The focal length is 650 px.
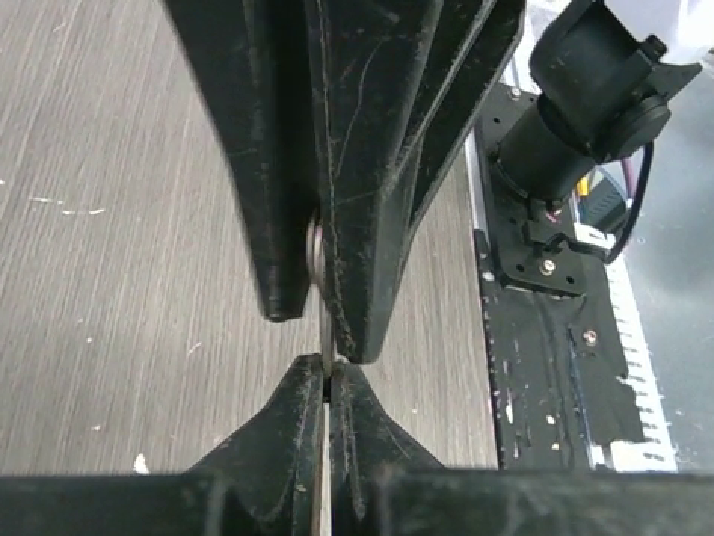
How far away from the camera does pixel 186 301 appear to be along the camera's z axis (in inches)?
13.64

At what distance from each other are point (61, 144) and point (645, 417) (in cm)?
39.7

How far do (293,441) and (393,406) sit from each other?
10.77 inches

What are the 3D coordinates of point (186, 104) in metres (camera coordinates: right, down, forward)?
(-0.111, -0.105, 0.422)

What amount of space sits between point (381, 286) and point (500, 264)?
1.092 ft

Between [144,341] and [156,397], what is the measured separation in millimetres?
31

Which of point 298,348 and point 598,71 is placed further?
point 598,71

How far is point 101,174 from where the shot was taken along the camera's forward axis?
1.209 feet

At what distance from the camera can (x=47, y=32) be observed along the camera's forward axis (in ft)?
1.345

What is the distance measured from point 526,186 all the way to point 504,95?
0.345 ft

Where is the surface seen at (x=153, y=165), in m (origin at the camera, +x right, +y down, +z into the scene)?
(-0.121, -0.061, 0.386)

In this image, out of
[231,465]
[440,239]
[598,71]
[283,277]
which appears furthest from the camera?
[440,239]

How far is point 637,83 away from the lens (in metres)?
0.379

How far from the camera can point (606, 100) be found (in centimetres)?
39.3

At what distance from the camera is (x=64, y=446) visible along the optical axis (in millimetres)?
284

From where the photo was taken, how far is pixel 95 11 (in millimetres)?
437

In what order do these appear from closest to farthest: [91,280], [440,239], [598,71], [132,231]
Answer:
[91,280]
[132,231]
[598,71]
[440,239]

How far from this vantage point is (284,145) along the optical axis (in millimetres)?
113

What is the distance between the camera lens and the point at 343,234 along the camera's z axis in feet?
0.365

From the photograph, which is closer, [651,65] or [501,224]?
[651,65]

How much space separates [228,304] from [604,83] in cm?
25.2

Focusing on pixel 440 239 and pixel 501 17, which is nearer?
pixel 501 17

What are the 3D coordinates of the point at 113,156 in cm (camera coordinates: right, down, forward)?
(-14.2, -6.5, 37.8)
